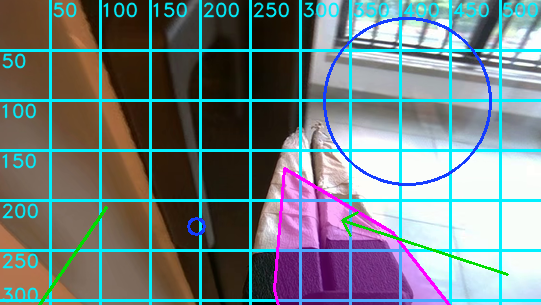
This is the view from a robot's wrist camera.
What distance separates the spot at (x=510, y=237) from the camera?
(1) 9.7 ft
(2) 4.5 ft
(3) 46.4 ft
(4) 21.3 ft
2
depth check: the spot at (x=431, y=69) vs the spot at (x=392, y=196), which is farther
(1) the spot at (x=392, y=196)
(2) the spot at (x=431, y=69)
2
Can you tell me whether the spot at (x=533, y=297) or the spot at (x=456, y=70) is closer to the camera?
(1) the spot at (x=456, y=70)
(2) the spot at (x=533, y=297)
2
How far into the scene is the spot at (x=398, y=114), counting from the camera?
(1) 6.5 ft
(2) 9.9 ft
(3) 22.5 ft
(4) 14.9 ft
1
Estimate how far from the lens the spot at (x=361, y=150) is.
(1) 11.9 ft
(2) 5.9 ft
2
